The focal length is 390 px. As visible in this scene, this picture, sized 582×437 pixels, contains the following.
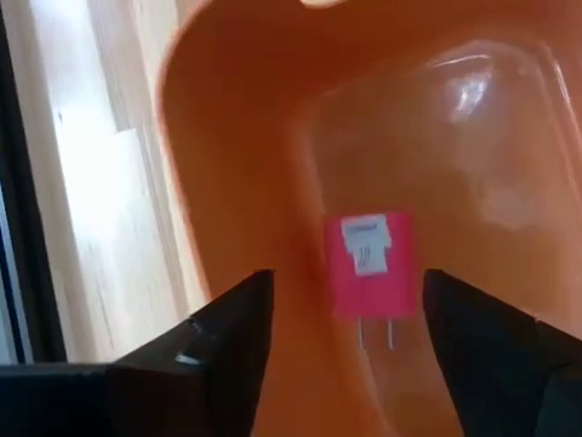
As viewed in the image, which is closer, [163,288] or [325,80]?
[325,80]

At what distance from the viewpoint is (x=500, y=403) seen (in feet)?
0.215

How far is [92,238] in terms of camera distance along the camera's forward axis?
238mm

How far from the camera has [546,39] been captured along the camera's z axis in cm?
14.3

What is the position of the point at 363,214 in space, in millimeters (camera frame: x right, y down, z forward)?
(32, -2, 173)

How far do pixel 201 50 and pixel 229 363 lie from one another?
94 millimetres

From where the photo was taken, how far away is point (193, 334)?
7.1 cm

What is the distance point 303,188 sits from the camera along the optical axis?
0.180m

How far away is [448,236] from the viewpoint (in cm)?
16.1

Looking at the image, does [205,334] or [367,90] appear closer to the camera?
[205,334]

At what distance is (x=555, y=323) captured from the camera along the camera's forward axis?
0.481 ft

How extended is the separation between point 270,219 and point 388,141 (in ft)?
0.201

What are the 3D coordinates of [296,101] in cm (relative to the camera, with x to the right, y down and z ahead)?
(0.3, -5.1, 17.1)

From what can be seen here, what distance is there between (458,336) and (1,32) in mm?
308

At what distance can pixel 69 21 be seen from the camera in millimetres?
236

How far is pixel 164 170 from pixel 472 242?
0.158 m
